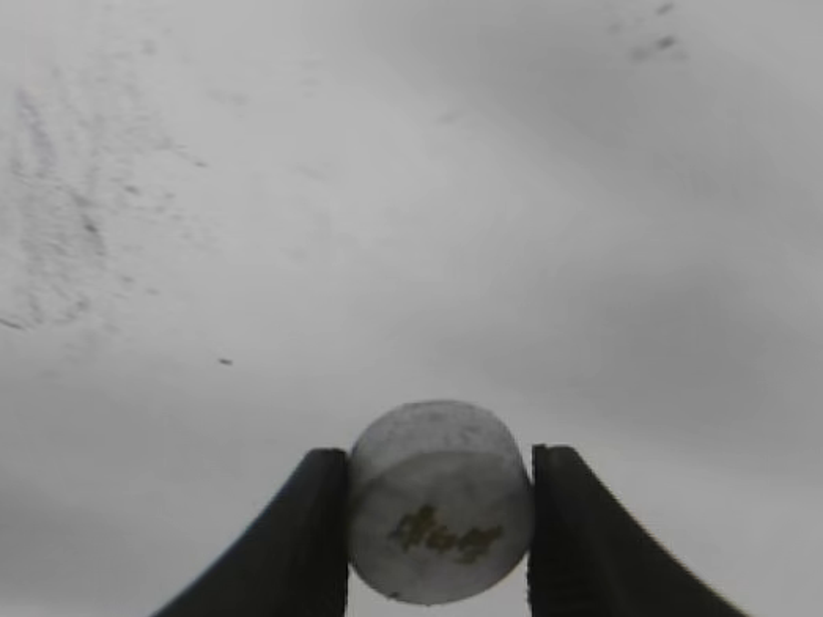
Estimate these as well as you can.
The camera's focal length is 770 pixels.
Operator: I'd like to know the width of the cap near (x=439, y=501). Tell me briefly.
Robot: About 26 mm.
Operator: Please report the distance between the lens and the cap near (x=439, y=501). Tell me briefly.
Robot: It's about 108 mm away.
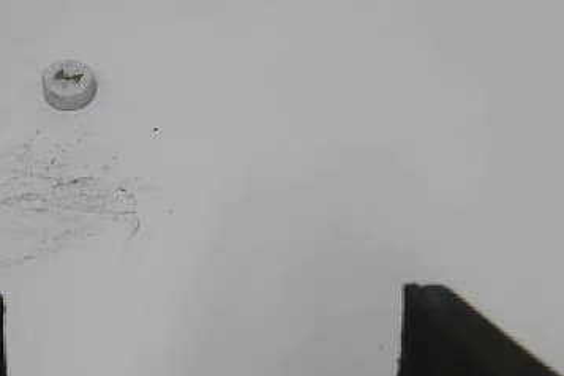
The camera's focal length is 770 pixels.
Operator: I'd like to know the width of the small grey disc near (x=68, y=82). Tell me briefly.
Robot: About 31 mm.
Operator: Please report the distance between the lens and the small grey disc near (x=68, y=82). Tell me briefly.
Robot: It's about 446 mm away.
